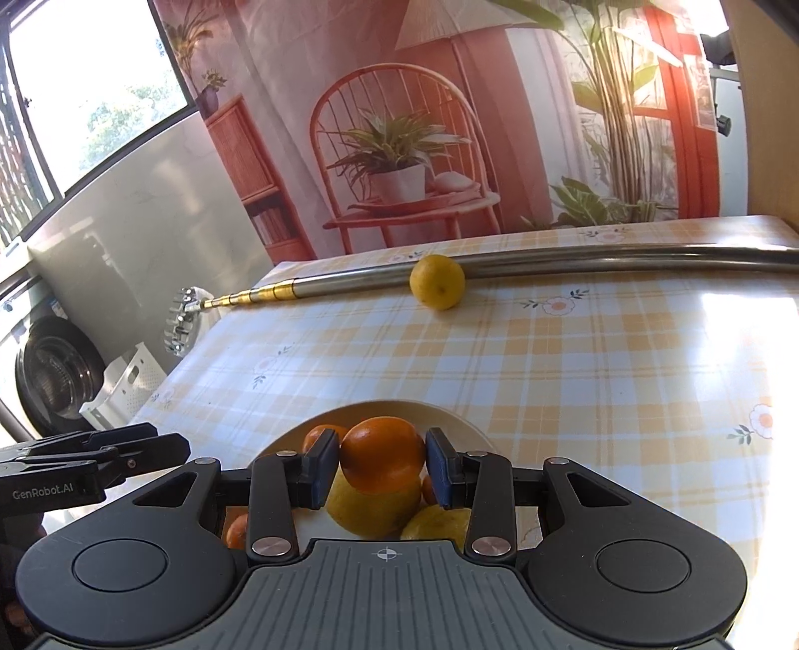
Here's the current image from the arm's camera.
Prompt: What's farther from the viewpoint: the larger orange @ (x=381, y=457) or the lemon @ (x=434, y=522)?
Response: the lemon

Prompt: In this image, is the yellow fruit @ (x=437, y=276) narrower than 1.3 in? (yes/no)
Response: no

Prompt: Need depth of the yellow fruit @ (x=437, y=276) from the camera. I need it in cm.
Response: 35 cm

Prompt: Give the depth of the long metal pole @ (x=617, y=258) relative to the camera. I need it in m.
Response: 0.31 m

